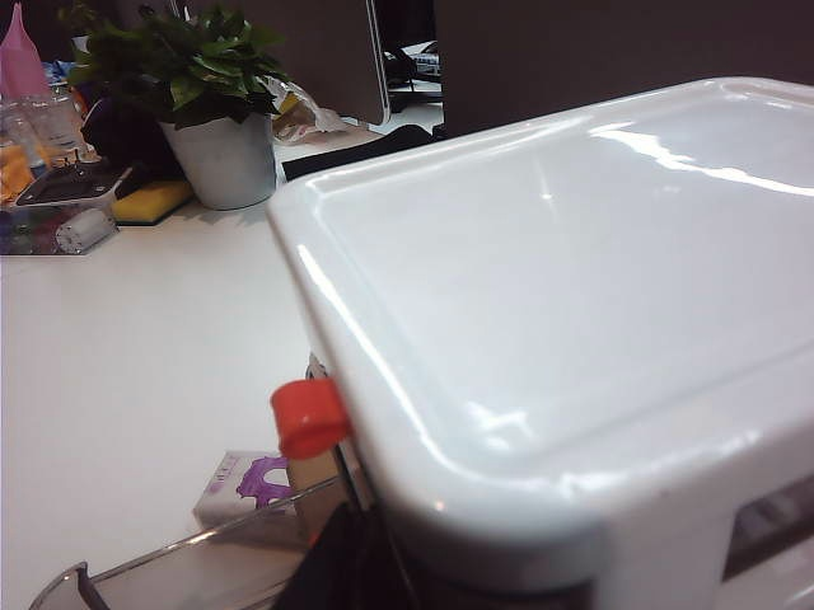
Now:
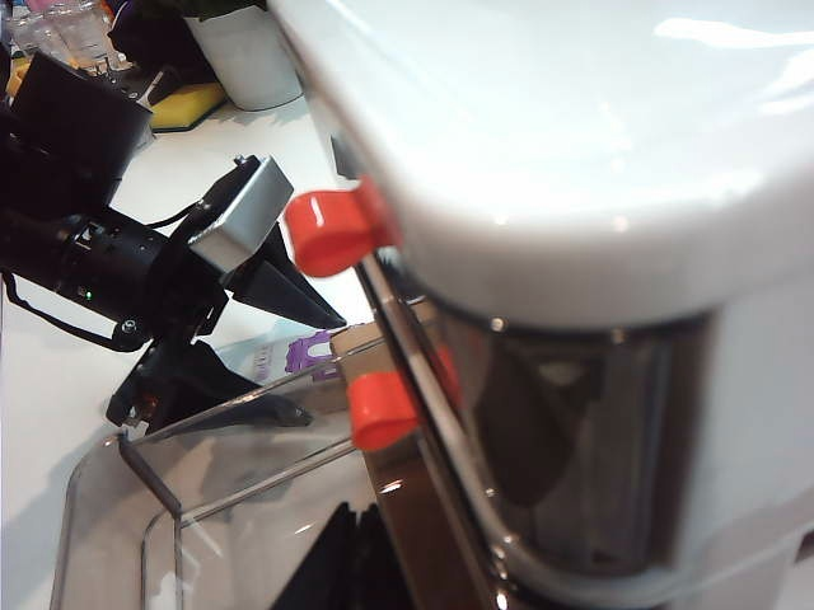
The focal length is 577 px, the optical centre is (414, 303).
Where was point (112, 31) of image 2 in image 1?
[85, 126]
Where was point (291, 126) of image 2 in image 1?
[256, 228]
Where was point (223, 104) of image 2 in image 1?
[189, 202]
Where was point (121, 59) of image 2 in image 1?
[90, 150]
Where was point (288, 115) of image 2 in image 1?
[253, 216]
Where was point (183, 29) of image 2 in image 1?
[157, 131]
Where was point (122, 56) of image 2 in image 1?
[92, 148]
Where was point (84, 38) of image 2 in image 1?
[55, 129]
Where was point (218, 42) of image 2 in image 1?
[190, 147]
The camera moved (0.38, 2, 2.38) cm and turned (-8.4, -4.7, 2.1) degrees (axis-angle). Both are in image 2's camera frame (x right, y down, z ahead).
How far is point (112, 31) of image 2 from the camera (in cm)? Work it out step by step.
Match in image 1: (85, 126)
Lens distortion: small
With the camera's turn undone = (85, 126) rotated by (8.4, 4.7, -2.1) degrees = (121, 50)
Shift in y = 50 - 31 = 19 px
Pixels from centre = 50 - 303 = -253 px
Depth = (focal length · move down - pixels from centre · move ahead) / shift = (577 · 2 - (-253) · 2.38) / 19 = (1154 - (-602.14)) / 19 = 1756.14 / 19 = 92.4 cm
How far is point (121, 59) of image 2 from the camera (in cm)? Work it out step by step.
Match in image 1: (90, 150)
Lens distortion: small
With the camera's turn undone = (90, 150) rotated by (8.4, 4.7, -2.1) degrees = (129, 75)
Shift in y = 75 - 59 = 16 px
Pixels from centre = 75 - 303 = -228 px
Depth = (focal length · move down - pixels from centre · move ahead) / shift = (577 · 2 - (-228) · 2.38) / 16 = (1154 - (-542.64)) / 16 = 1696.64 / 16 = 106.0 cm
